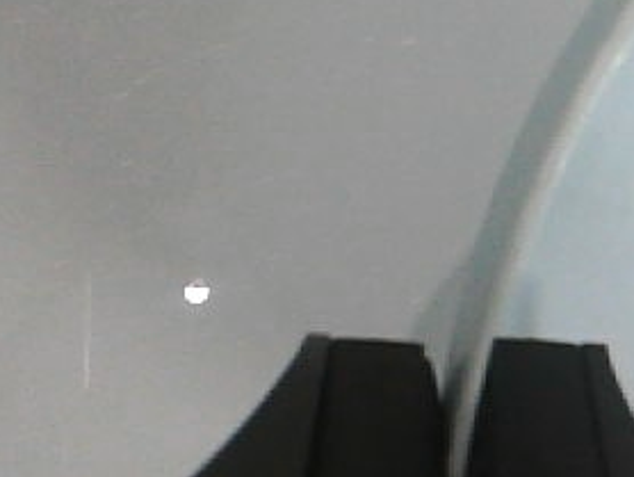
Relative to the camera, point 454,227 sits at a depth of 234 millimetres.
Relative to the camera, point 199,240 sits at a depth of 224 millimetres.
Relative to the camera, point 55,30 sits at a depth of 211 millimetres.
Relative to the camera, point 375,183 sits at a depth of 229 millimetres.
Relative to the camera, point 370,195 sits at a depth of 229 millimetres.
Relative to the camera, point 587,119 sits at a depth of 123 millimetres.
